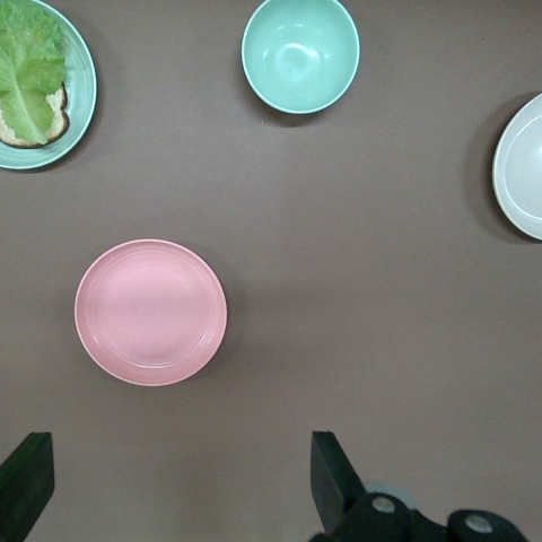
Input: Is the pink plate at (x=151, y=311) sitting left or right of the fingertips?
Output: left
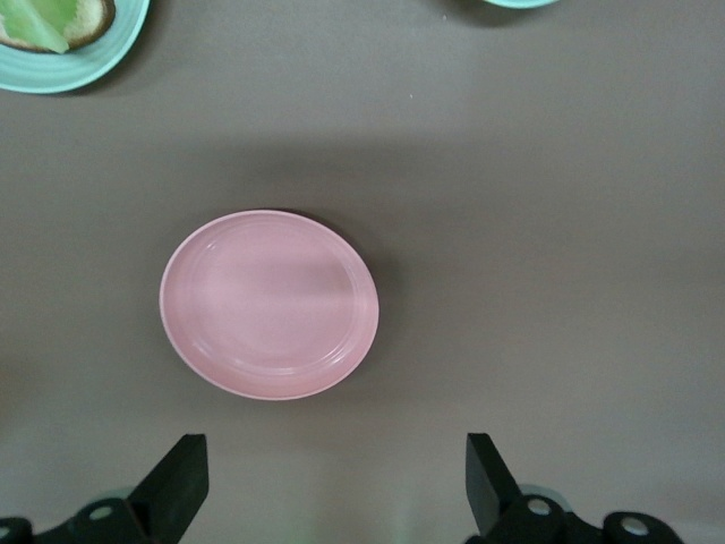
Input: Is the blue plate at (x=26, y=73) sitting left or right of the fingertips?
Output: left
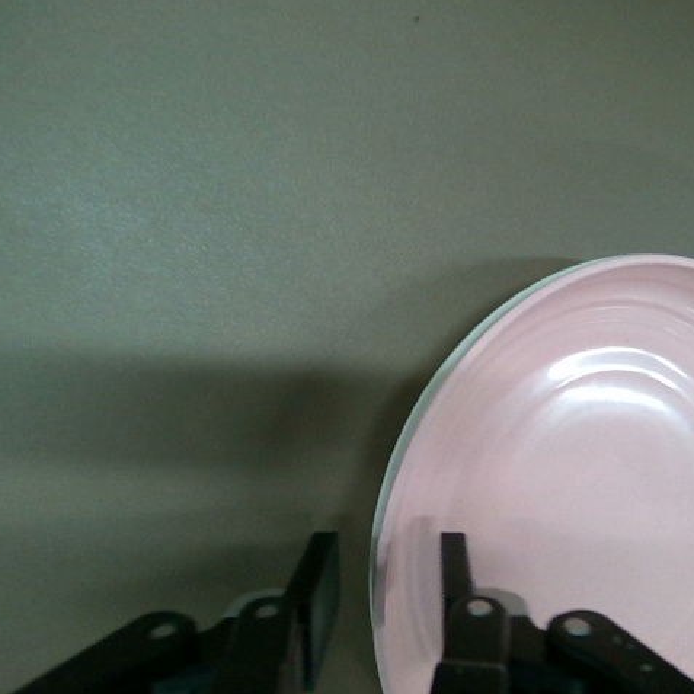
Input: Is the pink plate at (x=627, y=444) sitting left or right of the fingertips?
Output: right
